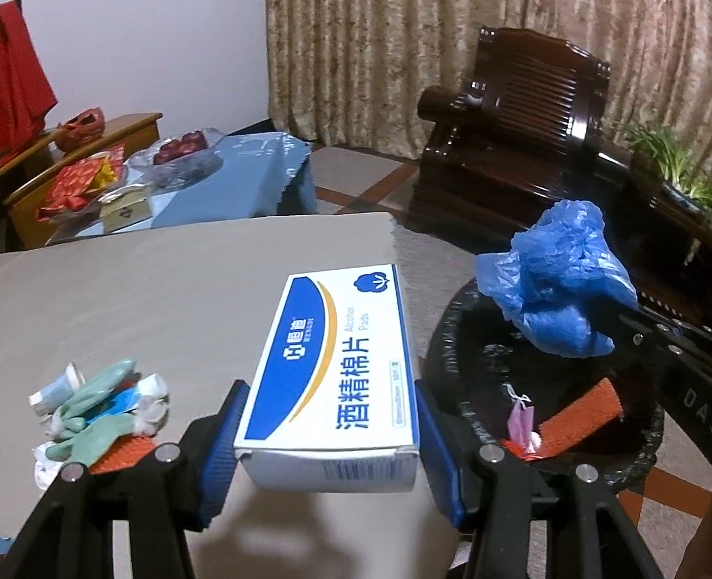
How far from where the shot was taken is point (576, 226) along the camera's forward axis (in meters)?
0.145

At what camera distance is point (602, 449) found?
1.146 feet

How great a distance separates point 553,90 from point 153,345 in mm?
1899

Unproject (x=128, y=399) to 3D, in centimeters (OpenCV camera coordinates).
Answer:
(-24.4, 11.8, 29.5)

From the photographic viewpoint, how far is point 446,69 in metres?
1.706

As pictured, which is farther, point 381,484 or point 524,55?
point 524,55

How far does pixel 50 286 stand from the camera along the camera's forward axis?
47.7cm

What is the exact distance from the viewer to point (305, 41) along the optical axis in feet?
6.395

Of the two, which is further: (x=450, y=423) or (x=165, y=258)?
(x=165, y=258)

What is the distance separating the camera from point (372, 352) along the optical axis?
11.6 cm

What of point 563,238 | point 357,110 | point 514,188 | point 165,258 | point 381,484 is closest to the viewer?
point 381,484

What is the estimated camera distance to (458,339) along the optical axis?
0.389m

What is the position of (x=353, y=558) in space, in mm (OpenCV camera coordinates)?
(2, 232, 228)

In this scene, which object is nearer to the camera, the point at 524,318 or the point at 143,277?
the point at 524,318

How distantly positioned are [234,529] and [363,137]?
7.863ft

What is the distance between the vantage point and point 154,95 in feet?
5.000

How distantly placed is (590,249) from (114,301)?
594 millimetres

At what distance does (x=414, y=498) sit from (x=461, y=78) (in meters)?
2.073

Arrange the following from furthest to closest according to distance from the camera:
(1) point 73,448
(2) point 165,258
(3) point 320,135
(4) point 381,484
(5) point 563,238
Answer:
(3) point 320,135 → (2) point 165,258 → (1) point 73,448 → (5) point 563,238 → (4) point 381,484

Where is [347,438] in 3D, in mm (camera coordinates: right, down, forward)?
(-2, 41, 88)

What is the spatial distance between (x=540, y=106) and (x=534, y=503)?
1.860 m

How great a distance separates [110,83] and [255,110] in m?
1.237

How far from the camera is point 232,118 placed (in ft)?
7.071
